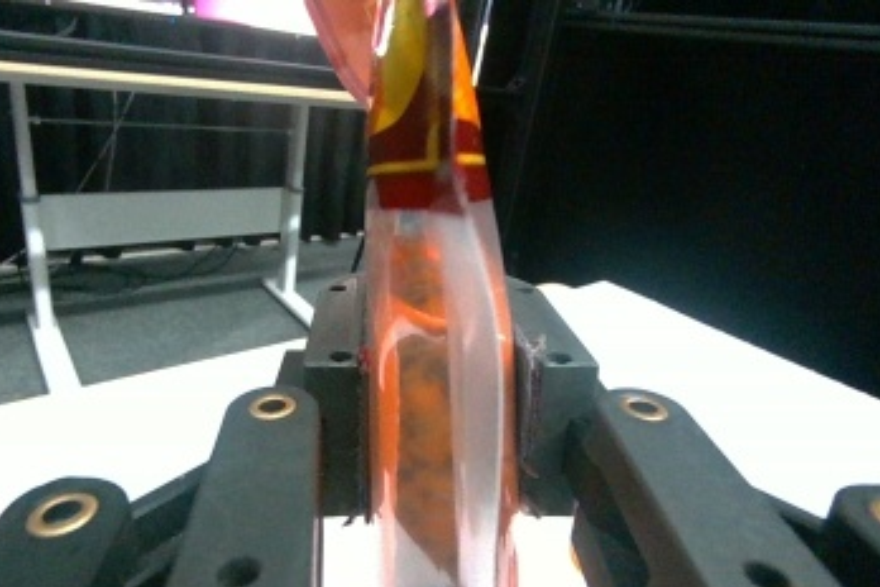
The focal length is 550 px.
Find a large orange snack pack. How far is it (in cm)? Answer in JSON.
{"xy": [438, 322], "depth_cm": 7.3}
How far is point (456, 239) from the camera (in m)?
0.07
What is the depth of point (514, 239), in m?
1.57
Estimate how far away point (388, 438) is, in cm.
7.4
